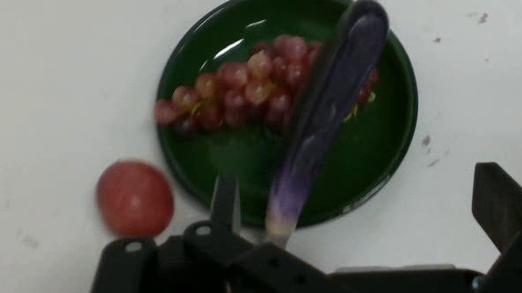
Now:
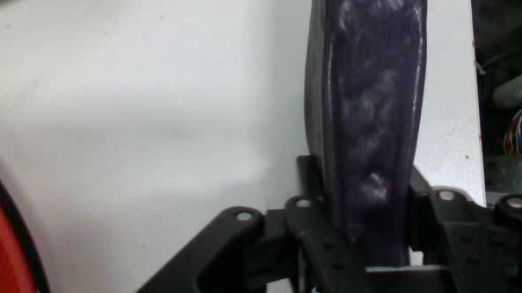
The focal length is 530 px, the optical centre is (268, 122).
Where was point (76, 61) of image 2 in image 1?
[357, 257]
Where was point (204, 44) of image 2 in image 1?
[422, 248]
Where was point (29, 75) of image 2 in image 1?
[334, 264]
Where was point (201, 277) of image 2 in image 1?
on the gripper
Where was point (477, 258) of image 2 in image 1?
on the gripper
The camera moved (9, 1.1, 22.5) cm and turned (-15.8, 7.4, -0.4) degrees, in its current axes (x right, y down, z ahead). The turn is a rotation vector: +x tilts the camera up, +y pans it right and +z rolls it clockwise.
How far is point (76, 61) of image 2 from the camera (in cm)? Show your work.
Match in image 1: (357, 257)
Lens distortion: small
With the camera's turn undone = (357, 257) rotated by (15.8, -7.4, 0.4) degrees = (285, 107)
Parallax in x = 285 - 76 = 209 px
Pixels from centre = 285 - 268 = 17 px
Depth = (focal length · move right - pixels from centre · move ahead) / parallax = (530 · 9 - 17 · 22.5) / 209 = (4770 - 382.5) / 209 = 4387.5 / 209 = 21.0 cm
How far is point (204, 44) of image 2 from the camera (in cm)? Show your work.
Match in image 1: (422, 248)
Lens distortion: small
With the camera's turn undone = (422, 248) rotated by (15.8, -7.4, 0.4) degrees = (346, 99)
Parallax in x = 346 - 204 = 142 px
Pixels from centre = 346 - 268 = 78 px
Depth = (focal length · move right - pixels from centre · move ahead) / parallax = (530 · 9 - 78 · 22.5) / 142 = (4770 - 1755) / 142 = 3015 / 142 = 21.2 cm
